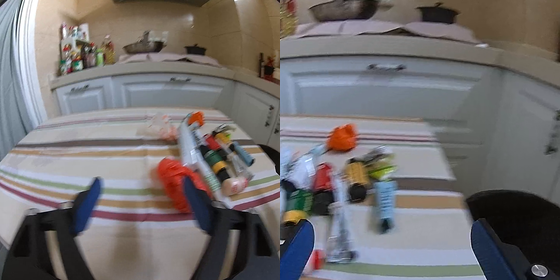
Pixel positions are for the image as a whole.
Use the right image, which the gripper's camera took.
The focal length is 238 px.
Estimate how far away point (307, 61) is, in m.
0.702
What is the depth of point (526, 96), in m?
0.630
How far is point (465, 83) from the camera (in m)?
0.775
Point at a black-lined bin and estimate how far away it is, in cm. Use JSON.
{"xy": [539, 232], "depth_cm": 37.7}
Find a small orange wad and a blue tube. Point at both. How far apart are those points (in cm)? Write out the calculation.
Small orange wad: pixel (342, 138), depth ≈ 34.2 cm
Blue tube: pixel (385, 199), depth ≈ 24.1 cm
Difference across the image ≈ 9.7 cm
Depth difference = 34.2 - 24.1 = 10.1 cm
Total distance = sqrt(difference across the image^2 + depth difference^2) = sqrt(9.7^2 + 10.1^2) = 14.0 cm
